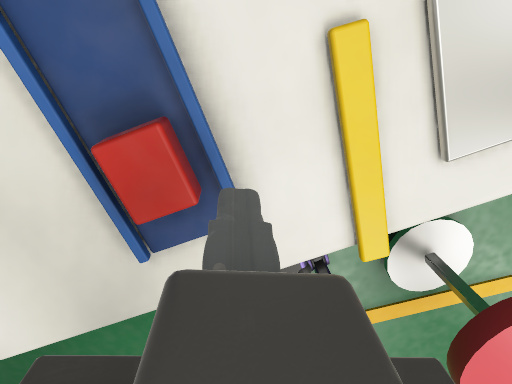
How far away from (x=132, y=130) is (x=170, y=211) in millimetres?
67

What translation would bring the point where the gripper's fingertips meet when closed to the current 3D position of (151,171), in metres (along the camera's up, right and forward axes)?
(0.021, -0.068, 0.053)

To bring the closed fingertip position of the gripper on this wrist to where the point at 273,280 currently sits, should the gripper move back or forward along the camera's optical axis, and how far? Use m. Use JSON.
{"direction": "back", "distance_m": 0.120}

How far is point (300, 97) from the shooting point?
0.245 metres

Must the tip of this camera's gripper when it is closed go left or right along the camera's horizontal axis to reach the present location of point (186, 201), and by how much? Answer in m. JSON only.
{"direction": "left", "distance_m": 0.044}

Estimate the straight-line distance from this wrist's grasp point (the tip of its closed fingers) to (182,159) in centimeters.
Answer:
8.5

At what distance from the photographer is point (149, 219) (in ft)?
0.779

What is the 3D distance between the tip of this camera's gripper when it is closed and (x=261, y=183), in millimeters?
108

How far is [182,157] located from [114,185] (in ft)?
0.179

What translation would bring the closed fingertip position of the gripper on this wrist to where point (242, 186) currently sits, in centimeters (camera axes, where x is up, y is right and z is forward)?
(1.1, -0.2, 10.6)

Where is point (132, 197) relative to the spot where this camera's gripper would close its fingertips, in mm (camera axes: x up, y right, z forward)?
(1, -85, 60)

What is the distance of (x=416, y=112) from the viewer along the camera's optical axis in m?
0.256

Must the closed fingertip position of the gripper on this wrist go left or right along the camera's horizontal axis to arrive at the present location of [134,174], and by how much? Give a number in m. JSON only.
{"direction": "left", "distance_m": 0.080}

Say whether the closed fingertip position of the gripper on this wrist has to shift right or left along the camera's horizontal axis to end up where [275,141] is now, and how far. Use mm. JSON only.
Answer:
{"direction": "right", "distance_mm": 27}

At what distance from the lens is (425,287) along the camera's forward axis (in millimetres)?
1292

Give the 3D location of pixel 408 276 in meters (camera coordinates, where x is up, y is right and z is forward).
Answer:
(-0.358, 0.647, 1.260)

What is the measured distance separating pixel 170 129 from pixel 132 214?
0.240 feet

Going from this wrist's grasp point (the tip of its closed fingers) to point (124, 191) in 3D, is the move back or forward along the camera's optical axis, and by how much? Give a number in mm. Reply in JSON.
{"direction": "forward", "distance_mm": 58}

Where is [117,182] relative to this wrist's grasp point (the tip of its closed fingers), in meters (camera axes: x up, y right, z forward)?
(0.013, -0.094, 0.055)

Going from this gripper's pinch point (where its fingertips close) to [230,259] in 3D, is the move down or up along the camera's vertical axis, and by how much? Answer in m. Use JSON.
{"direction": "down", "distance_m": 0.018}
